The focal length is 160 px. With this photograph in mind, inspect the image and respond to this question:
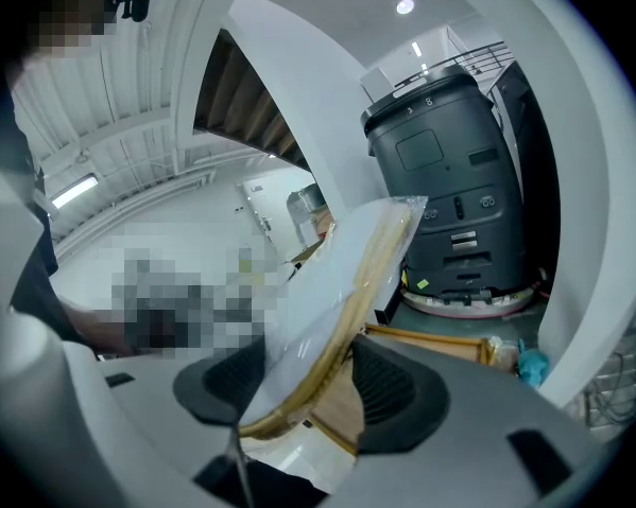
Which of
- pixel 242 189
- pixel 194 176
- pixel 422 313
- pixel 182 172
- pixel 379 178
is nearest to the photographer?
pixel 422 313

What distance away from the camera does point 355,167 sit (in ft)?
2.543

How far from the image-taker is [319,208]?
139.6 centimetres

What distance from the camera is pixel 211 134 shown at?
161.8 centimetres

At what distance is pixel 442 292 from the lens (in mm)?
653

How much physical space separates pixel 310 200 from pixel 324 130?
1.238 meters

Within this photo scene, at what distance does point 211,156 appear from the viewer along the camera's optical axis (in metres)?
2.067

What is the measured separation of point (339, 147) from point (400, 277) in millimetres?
851

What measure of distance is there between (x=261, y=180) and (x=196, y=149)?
5.344 ft

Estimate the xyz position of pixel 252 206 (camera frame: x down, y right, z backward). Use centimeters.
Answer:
(-102.4, -138.8, -319.5)

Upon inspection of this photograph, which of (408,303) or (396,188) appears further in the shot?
(408,303)

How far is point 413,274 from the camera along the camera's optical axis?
750 mm

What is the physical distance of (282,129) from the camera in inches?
70.81

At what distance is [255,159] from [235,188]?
764mm

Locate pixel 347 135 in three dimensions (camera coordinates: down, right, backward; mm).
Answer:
(-664, 170, -780)

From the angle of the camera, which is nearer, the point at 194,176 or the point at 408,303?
the point at 408,303

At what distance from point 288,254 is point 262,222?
35.04 inches

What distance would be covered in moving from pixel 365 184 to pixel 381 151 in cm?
22.9

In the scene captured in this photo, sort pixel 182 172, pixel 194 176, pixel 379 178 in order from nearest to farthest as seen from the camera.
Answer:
pixel 379 178, pixel 182 172, pixel 194 176

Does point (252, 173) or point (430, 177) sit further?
point (252, 173)

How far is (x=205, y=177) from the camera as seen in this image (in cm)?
245.1

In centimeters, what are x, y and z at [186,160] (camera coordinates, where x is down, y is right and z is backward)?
(-152.2, -207.8, -191.1)

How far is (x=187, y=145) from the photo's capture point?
1.506 meters
